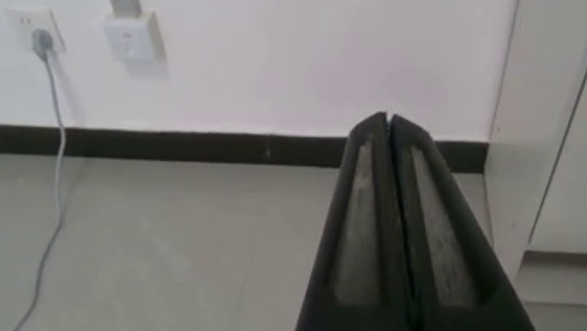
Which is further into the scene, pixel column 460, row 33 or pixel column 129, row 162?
Pixel column 129, row 162.
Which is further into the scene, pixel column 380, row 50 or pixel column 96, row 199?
Pixel column 96, row 199.
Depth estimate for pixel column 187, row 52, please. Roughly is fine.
Approx. 81cm.
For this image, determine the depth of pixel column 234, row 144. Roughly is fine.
Approx. 91cm.
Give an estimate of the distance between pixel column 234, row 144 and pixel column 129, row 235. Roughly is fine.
Approx. 21cm.
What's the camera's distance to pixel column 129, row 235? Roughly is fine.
Approx. 87cm.
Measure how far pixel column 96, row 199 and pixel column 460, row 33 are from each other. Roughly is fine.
Approx. 61cm.
